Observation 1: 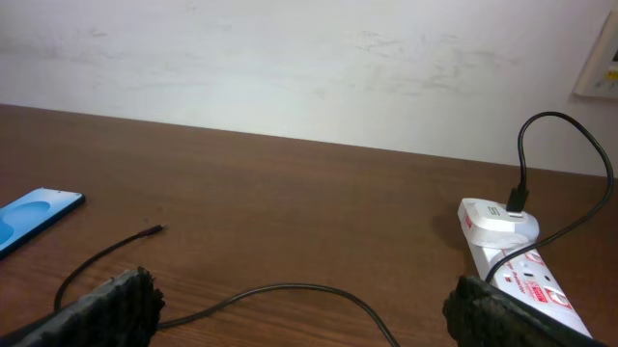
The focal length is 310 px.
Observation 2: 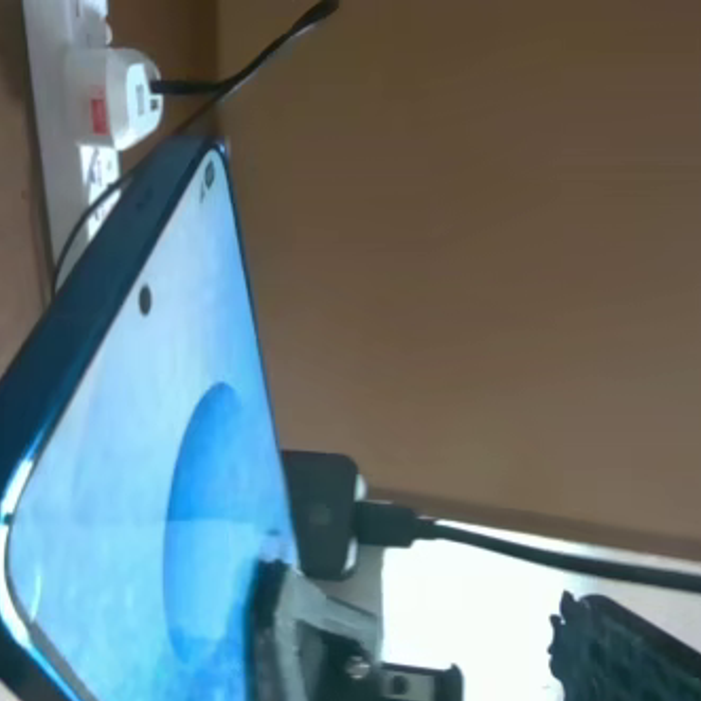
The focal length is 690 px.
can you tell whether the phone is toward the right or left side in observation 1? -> left
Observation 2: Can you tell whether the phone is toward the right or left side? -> left
